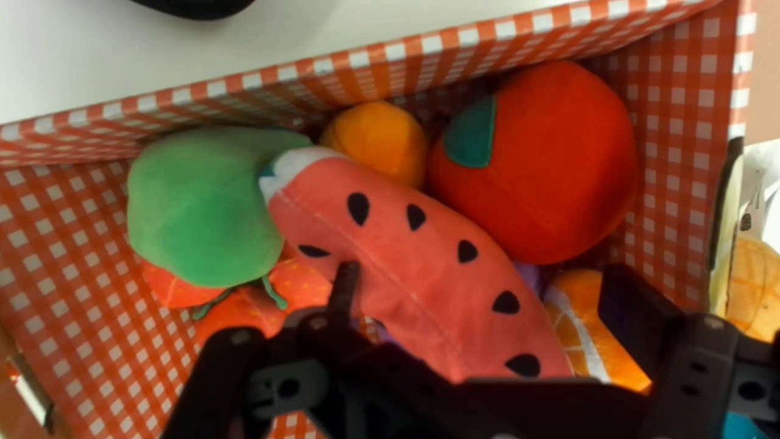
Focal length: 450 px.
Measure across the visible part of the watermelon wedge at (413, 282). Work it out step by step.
Actual size ~ 4.8 cm
Endpoints: (384, 327), (460, 214)
Apparent size = sqrt((460 - 384)**2 + (327 - 214)**2) = 136 px
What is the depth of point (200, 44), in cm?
21.7
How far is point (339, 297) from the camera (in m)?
0.130
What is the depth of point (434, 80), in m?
0.165
